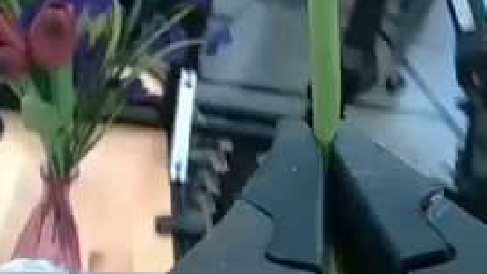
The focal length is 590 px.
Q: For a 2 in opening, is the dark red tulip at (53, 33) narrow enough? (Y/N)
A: Y
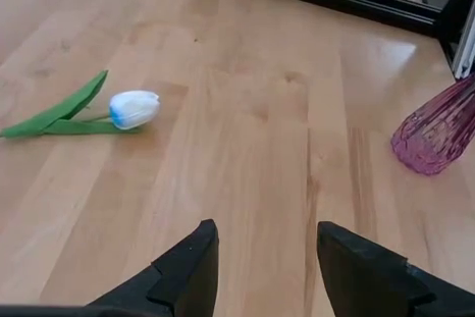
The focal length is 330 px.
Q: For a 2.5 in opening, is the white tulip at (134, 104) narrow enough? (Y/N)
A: Y
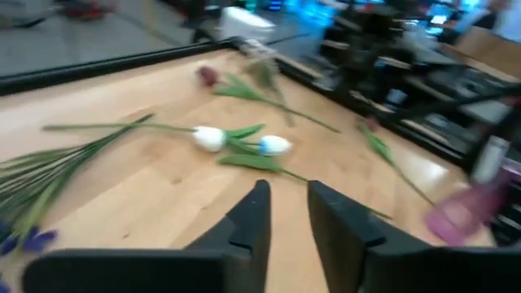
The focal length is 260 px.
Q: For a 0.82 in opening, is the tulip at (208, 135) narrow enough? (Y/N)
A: N
